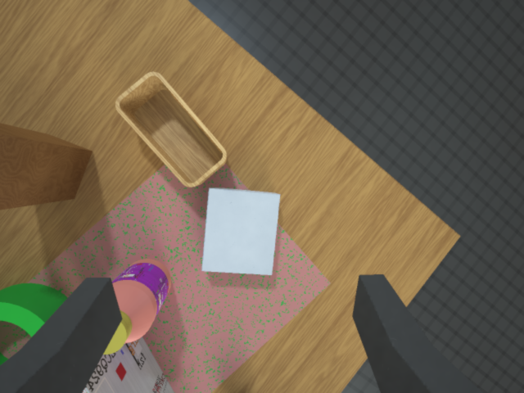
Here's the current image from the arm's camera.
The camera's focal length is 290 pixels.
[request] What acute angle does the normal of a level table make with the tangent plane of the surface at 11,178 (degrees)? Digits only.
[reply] 0
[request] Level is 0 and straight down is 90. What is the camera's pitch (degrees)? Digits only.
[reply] 82
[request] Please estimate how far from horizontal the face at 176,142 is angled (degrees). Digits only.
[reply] 0
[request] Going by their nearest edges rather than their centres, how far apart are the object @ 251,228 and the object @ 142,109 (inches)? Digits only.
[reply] 0.4
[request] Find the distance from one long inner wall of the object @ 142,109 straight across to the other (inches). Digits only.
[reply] 1.8
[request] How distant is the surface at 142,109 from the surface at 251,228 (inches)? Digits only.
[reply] 7.0
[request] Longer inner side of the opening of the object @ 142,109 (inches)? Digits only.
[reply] 4.0
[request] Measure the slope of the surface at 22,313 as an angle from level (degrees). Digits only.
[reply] 0
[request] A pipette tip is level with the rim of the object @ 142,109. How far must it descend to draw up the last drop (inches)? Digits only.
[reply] 1.7
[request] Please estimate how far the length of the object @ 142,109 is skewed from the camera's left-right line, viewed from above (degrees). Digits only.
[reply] 49
